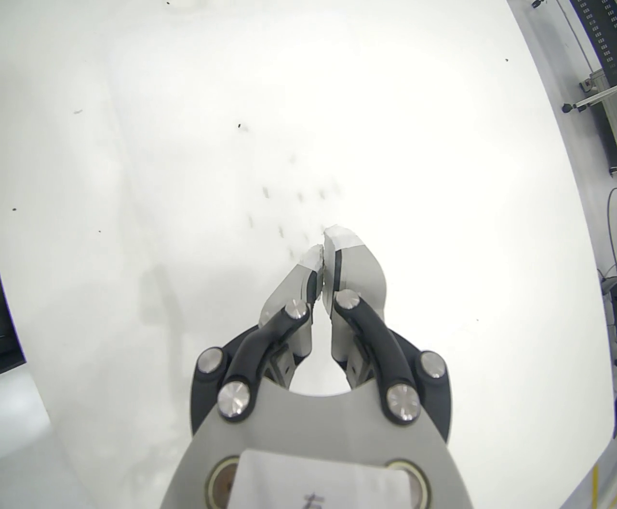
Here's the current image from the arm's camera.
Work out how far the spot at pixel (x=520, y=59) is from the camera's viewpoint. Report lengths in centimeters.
~27.6cm
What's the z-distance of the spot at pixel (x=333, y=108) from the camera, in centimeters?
~18.3cm
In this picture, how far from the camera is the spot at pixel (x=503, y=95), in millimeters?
~254mm
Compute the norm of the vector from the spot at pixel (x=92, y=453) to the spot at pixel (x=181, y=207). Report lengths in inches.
~6.7in
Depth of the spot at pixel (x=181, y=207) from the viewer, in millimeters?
~148mm
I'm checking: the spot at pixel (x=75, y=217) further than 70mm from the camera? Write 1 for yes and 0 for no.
1
